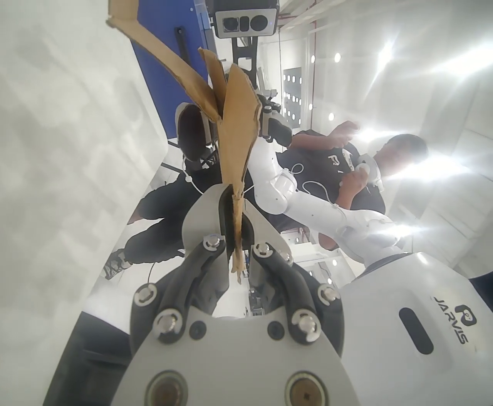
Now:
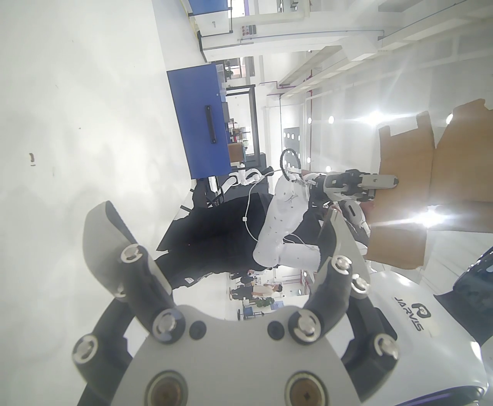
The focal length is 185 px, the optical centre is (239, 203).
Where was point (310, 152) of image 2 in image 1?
[312, 97]
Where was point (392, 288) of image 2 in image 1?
[429, 282]
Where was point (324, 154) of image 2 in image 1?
[327, 99]
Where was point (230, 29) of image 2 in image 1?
out of view
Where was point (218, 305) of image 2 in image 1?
hidden
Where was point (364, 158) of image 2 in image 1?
[371, 103]
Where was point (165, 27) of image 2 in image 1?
out of view
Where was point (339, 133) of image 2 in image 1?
[346, 74]
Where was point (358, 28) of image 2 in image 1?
out of view
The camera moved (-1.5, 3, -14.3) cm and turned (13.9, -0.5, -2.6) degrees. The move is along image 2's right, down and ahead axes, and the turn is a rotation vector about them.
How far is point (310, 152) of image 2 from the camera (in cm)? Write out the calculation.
Same point in image 1: (312, 97)
Lens distortion: small
With the camera's turn undone = (312, 97) rotated by (-13.9, 0.5, 2.6) degrees = (310, 153)
Shift in y = 153 - 152 = 1 px, too small to triangulate
Estimated depth ≈ 731.0 cm
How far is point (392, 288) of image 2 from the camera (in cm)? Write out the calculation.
Same point in image 1: (429, 282)
Lens distortion: too large to triangulate
Estimated depth ≈ 39.3 cm
